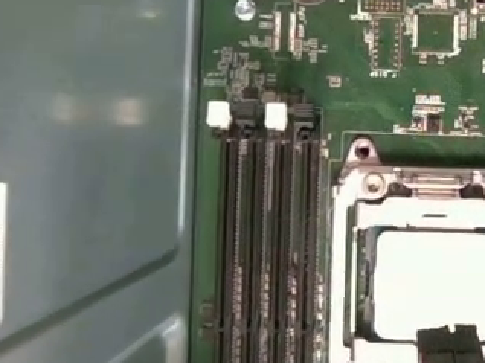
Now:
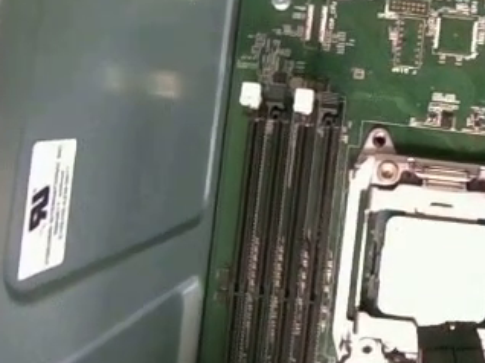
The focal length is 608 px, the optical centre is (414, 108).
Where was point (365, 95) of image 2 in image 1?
[343, 104]
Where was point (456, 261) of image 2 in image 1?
[456, 273]
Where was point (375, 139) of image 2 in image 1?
[358, 150]
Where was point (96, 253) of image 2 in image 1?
[48, 307]
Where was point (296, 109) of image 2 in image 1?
[269, 125]
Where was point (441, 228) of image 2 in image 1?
[436, 240]
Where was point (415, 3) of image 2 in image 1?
[389, 2]
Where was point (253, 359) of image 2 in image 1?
out of view
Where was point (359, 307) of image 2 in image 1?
[355, 333]
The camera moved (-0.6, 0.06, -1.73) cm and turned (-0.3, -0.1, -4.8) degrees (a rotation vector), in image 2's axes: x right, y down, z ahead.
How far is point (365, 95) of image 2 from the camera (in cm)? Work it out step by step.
In image 1: (343, 104)
Lens distortion: small
Without the rotation = (343, 104) rotated by (0.3, 0.1, 4.8) degrees = (345, 95)
Shift in x = 345 - 365 = -20 px
Pixels from centre = 345 - 414 = -69 px
Depth = (focal length · move right - pixels from centre · move ahead) / shift = (608 · (-0.6) - (-69) · (-1.73)) / (-20) = (-364.8 - 119.37) / (-20) = -484.17 / (-20) = 24.2 cm
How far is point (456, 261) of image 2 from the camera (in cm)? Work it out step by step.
In image 1: (456, 273)
Lens distortion: small
Without the rotation = (456, 273) rotated by (0.3, 0.1, 4.8) degrees = (443, 273)
Shift in x = 443 - 456 = -13 px
Pixels from centre = 443 - 414 = 29 px
Depth = (focal length · move right - pixels from centre · move ahead) / shift = (608 · (-0.6) - 29 · (-1.73)) / (-13) = (-364.8 - (-50.17)) / (-13) = -314.63 / (-13) = 24.2 cm
